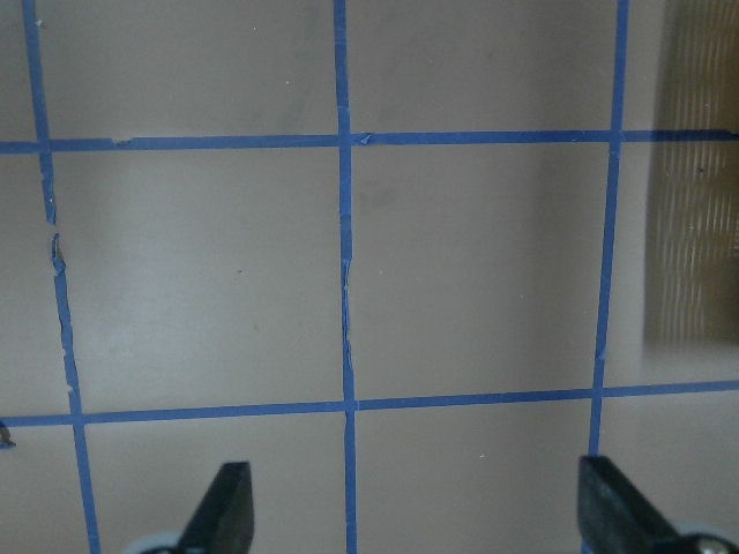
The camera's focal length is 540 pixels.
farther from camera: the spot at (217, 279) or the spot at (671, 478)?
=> The spot at (671, 478).
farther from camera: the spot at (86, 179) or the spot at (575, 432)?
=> The spot at (575, 432).
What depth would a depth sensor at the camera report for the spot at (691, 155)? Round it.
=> 48 cm.
